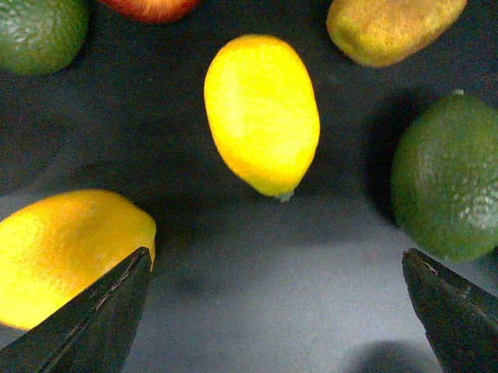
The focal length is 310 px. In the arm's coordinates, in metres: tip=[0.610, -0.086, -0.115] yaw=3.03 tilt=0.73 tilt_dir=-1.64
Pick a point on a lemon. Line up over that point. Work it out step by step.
Lemon: at (262, 113)
Where the gripper would land: (266, 257)
Gap right in the picture ≈ -0.004 m
Gap up in the picture ≈ 0.060 m
Picture right, in the arm's axes = (cos(yaw), sin(yaw)) = (cos(3.03), sin(3.03)) = (-0.994, 0.111)
Picture up, in the arm's axes = (-sin(yaw), cos(yaw)) = (-0.111, -0.994)
Move = gap right · picture right + gap up · picture up = -0.004 · (-0.994, 0.111) + 0.060 · (-0.111, -0.994) = (-0.003, -0.060) m
Goal = tip + move = (0.610, -0.086) + (-0.003, -0.060) = (0.607, -0.146) m
Length of the move = √((-0.003)² + (-0.060)²) = 0.060 m
Lined up before moving (within 0.02 m)? 0.060 ≥ 0.02, so no
